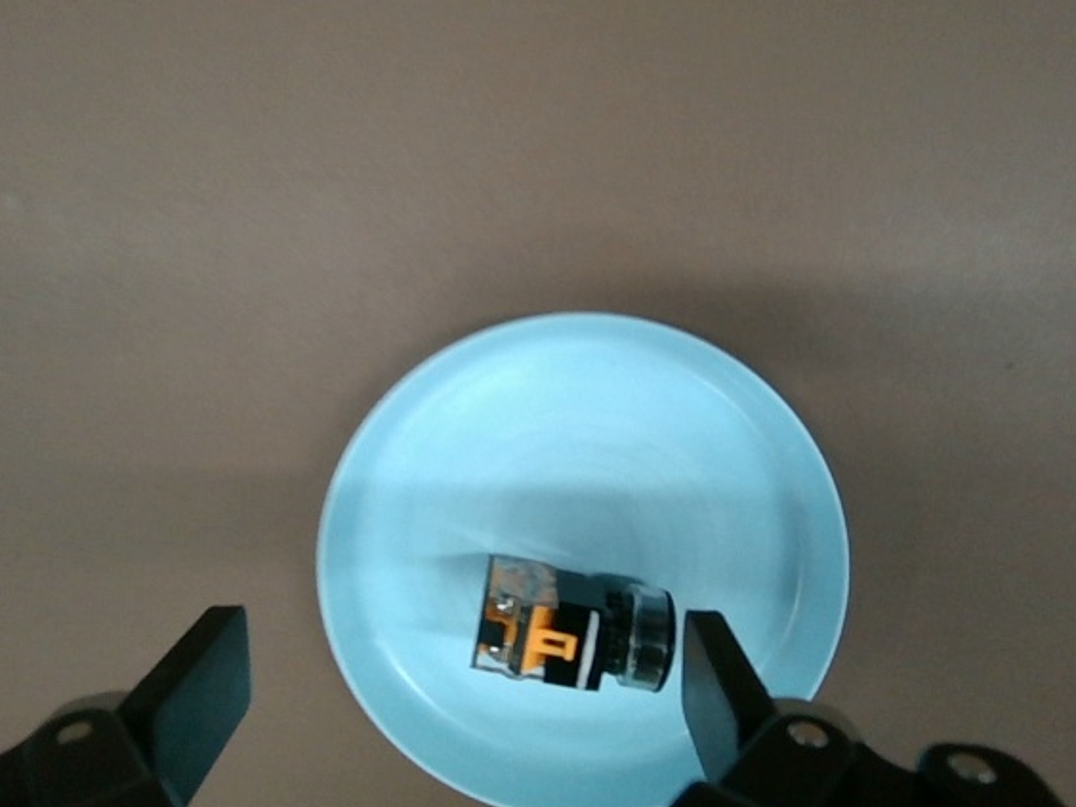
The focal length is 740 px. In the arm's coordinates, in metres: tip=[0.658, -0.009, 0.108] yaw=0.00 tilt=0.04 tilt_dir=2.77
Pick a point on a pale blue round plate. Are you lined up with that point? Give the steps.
Pale blue round plate: pixel (468, 477)
Going straight down, the gripper lands at: (494, 516)
Offset right in the picture ≈ -0.009 m
Offset up in the picture ≈ 0.015 m
Picture right, in the arm's axes = (cos(yaw), sin(yaw)) = (cos(0.00), sin(0.00)) = (1.000, 0.000)
Picture up, in the arm's axes = (-sin(yaw), cos(yaw)) = (0.000, 1.000)
Move = offset right · picture right + offset up · picture up = -0.009 · (1.000, 0.000) + 0.015 · (0.000, 1.000) = (-0.009, 0.015) m
Target = tip + move = (0.658, -0.009) + (-0.009, 0.015) = (0.649, 0.006) m
Length of the move = √((-0.009)² + 0.015²) = 0.017 m
Lined up (within 0.02 m)? 0.017 < 0.02, so yes
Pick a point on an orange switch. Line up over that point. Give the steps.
Orange switch: pixel (573, 626)
Going straight down, the gripper lands at: (494, 516)
Offset right in the picture ≈ 0.027 m
Offset up in the picture ≈ -0.029 m
Picture right, in the arm's axes = (cos(yaw), sin(yaw)) = (cos(0.00), sin(0.00)) = (1.000, 0.000)
Picture up, in the arm's axes = (-sin(yaw), cos(yaw)) = (0.000, 1.000)
Move = offset right · picture right + offset up · picture up = 0.027 · (1.000, 0.000) + (-0.029) · (0.000, 1.000) = (0.027, -0.029) m
Target = tip + move = (0.658, -0.009) + (0.027, -0.029) = (0.685, -0.038) m
Length of the move = √(0.027² + (-0.029)²) = 0.040 m
Lined up before moving (within 0.02 m)? 0.040 ≥ 0.02, so no
